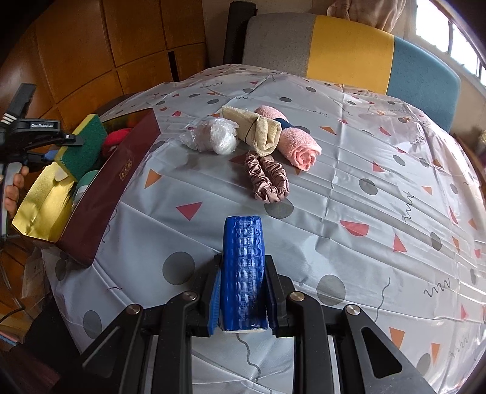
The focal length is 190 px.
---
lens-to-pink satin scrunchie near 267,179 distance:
19.6 cm
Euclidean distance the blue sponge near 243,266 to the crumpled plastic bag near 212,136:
16.6 cm
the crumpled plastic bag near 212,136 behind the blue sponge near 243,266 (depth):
10.8 cm
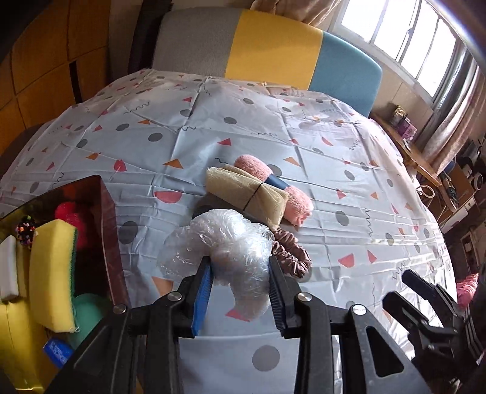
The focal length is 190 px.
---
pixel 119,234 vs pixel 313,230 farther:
Pixel 313,230
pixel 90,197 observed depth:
18.8 cm
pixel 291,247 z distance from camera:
21.9 cm
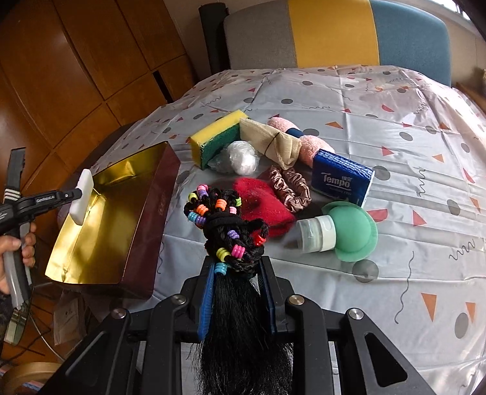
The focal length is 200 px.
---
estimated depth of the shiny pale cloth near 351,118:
33.9 cm
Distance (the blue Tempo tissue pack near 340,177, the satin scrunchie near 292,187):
6.6 cm
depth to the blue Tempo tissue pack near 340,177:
20.0 cm
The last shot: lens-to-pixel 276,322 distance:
6.5 cm
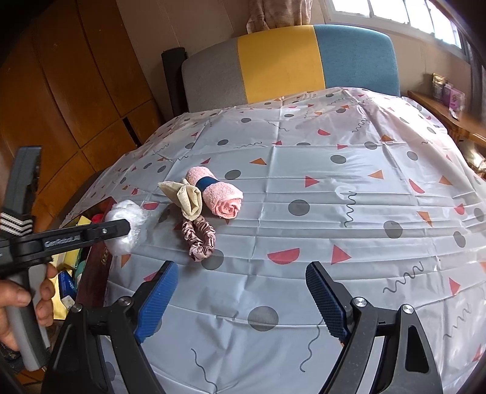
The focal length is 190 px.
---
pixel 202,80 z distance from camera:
80.1 cm
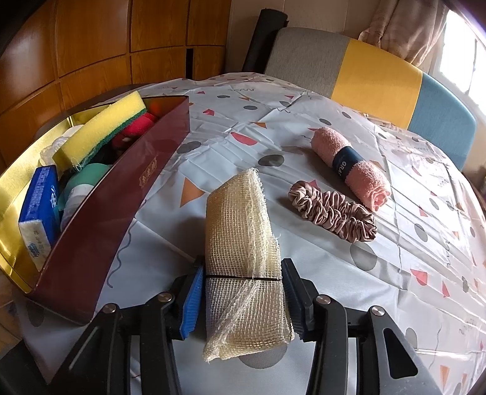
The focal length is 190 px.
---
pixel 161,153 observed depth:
17.7 cm
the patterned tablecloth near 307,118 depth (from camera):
36.5 cm
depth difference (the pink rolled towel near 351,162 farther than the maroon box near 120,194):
7.0 cm
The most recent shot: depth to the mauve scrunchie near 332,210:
14.7 cm
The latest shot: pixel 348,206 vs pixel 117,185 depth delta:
4.7 cm
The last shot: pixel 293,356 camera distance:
8.0 cm
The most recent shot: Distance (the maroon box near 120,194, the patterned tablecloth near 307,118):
37.1 cm
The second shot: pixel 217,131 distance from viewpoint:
34.6 cm
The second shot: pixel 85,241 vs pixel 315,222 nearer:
Pixel 85,241
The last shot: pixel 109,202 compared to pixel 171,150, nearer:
Pixel 109,202
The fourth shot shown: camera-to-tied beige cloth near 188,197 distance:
25.8 cm
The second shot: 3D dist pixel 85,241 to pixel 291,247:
24.6 cm
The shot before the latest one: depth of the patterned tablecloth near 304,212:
24.4 cm
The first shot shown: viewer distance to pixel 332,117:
33.9 cm
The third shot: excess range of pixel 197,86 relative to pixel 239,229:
68.3 cm
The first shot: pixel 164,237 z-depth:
17.1 cm
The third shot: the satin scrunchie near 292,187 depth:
24.7 cm
